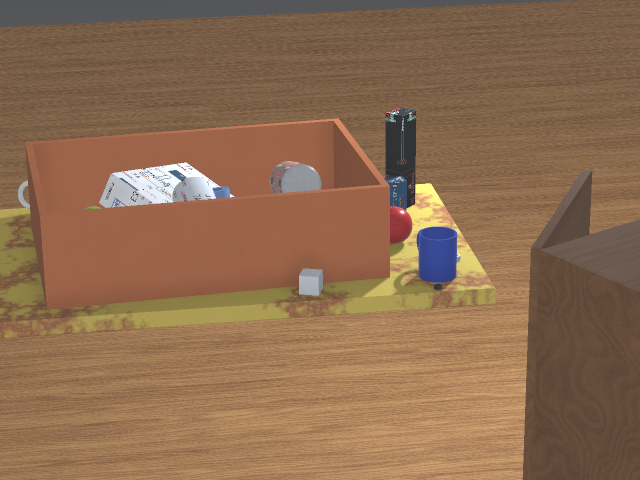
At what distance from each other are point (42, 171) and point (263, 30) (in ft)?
14.263

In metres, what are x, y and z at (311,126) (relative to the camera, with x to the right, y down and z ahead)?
(-0.016, -0.218, 3.407)

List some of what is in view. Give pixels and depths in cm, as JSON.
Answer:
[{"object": "box", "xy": [401, 148], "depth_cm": 338.5}, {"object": "can", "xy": [294, 178], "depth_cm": 318.0}]

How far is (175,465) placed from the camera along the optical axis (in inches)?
158.48

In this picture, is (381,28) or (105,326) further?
(381,28)

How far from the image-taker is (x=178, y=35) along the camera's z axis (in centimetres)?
753.2

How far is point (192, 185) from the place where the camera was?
3082mm

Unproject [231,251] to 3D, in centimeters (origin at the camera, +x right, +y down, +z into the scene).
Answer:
(-15.2, 2.0, 304.3)

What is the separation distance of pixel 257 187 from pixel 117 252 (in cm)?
49.9

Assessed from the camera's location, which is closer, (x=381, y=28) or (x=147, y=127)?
(x=147, y=127)

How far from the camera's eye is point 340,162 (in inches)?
133.19

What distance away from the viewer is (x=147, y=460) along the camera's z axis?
13.284ft

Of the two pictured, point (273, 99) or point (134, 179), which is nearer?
point (134, 179)

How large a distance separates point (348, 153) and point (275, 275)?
0.346 m

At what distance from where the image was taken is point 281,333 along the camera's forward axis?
4.689 meters

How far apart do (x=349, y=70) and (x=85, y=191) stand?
3.739m

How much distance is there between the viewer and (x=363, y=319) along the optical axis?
15.643 ft

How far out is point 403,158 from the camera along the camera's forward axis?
3396 mm
